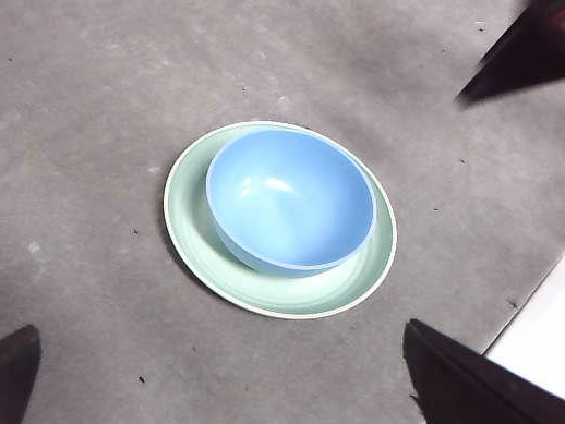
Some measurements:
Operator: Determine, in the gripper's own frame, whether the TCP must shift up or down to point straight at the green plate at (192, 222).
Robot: down
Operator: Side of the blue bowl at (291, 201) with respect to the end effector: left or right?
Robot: right
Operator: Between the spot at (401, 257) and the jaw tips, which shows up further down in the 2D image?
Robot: the jaw tips
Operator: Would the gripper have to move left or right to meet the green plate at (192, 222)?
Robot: left
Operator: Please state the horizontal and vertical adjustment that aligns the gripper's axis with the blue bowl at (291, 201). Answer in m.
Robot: right: 0.061 / down: 0.074
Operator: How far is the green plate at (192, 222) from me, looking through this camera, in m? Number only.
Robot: 0.418
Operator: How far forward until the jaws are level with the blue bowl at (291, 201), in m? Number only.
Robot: 0.325
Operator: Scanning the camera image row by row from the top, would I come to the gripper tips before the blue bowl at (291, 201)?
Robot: no
